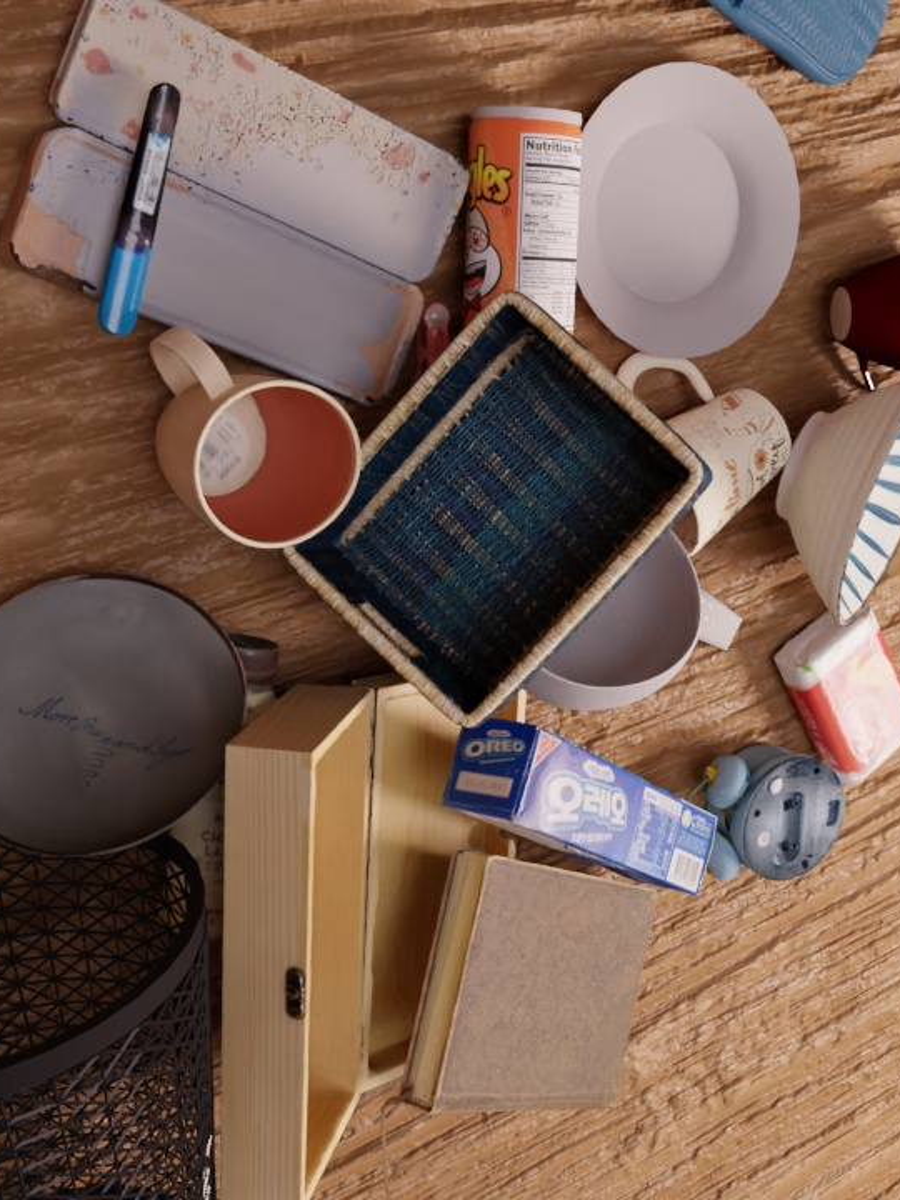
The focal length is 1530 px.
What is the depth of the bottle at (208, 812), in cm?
83.7
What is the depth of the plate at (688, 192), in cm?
93.2
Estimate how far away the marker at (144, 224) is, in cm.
73.8
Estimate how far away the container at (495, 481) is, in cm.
81.0
